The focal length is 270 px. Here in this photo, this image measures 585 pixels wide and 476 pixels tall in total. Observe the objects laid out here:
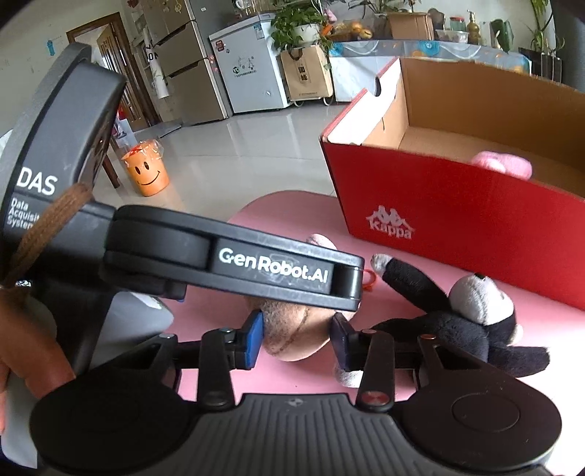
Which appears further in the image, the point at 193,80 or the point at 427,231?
the point at 193,80

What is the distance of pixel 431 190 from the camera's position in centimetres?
16.9

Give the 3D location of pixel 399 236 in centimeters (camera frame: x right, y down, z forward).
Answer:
(9.3, -1.6, 22.7)

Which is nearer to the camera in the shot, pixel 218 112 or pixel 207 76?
pixel 207 76

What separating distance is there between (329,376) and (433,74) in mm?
370

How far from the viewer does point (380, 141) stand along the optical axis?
0.866 feet

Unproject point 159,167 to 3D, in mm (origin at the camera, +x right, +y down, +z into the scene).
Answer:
(-634, -408, 1126)

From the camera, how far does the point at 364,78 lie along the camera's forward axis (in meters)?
1.335

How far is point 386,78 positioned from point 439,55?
1.321m

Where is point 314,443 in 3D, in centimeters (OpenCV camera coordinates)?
(0.4, 3.7, 4.4)

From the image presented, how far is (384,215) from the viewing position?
21.7 cm

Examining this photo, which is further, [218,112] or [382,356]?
[218,112]

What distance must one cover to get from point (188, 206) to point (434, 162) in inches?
38.12

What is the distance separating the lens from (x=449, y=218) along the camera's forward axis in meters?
0.178

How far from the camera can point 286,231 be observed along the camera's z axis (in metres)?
0.298

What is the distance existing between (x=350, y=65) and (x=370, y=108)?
1.497 m

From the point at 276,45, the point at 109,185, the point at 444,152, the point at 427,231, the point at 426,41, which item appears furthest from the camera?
the point at 109,185

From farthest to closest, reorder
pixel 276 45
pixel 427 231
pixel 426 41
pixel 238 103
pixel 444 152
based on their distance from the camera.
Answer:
pixel 238 103
pixel 276 45
pixel 426 41
pixel 444 152
pixel 427 231

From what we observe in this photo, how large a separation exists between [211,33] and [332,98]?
1.082 metres

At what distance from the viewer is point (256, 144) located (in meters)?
1.273

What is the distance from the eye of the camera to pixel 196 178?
1157 mm

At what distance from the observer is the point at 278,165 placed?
1030 mm

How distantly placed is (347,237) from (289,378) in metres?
0.148
